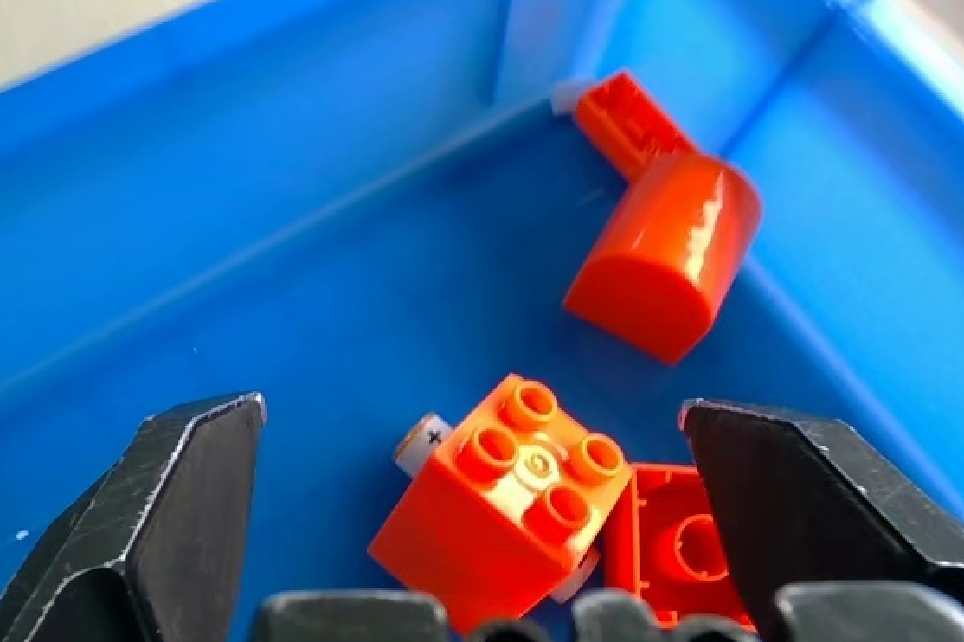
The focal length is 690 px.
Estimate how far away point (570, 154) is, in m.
0.179
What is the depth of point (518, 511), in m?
0.118
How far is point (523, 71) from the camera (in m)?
0.162
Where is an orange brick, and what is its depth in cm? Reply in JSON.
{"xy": [499, 499], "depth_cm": 11.9}
